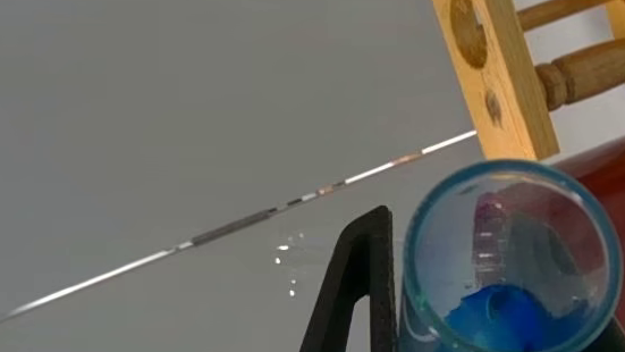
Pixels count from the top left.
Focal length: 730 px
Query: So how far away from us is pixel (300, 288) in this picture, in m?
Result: approx. 0.422 meters
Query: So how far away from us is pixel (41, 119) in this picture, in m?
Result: approx. 0.401 meters
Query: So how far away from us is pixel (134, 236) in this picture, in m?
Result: approx. 0.408 meters
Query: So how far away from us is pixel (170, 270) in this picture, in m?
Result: approx. 0.411 meters
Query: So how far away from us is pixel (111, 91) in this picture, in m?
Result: approx. 0.406 meters
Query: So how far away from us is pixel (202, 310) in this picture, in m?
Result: approx. 0.414 meters
